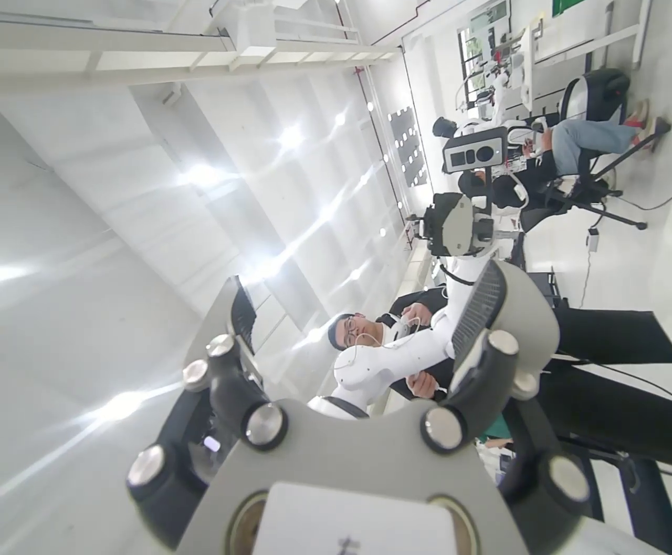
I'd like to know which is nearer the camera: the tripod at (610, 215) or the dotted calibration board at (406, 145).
The tripod
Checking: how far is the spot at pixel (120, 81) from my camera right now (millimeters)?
2576 millimeters
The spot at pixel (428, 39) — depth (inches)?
213.7 inches
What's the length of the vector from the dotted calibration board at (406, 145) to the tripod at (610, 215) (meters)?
5.653 meters
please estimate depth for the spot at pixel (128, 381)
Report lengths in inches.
120.5 inches
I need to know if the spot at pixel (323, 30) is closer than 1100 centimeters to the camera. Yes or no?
Yes
